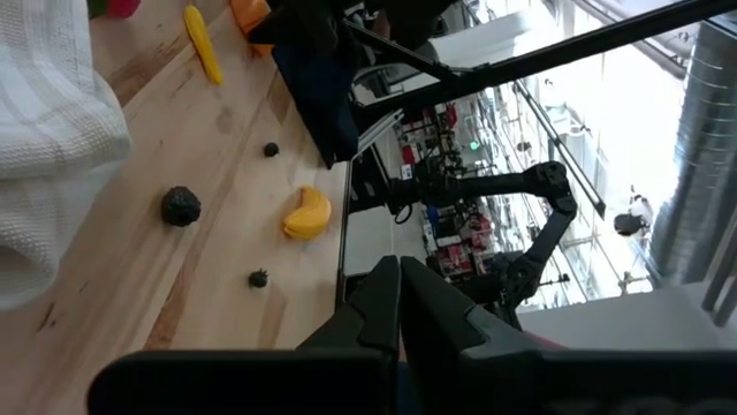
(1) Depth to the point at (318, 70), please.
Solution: 539 millimetres
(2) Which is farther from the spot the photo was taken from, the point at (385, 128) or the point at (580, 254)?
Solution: the point at (580, 254)
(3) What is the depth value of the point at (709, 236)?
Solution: 2741 millimetres
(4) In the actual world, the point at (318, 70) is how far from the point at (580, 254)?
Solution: 4119 millimetres
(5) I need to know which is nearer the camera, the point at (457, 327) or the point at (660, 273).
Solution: the point at (457, 327)
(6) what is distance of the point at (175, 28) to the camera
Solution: 298 millimetres
